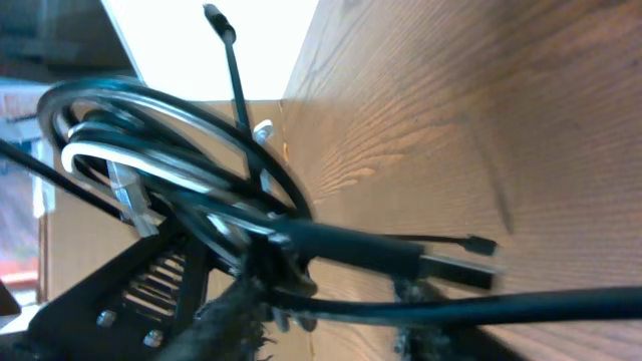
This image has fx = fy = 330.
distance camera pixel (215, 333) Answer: 0.069 m
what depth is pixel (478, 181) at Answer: 0.261 m
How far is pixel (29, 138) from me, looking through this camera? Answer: 0.773 m
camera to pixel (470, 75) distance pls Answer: 0.259 m
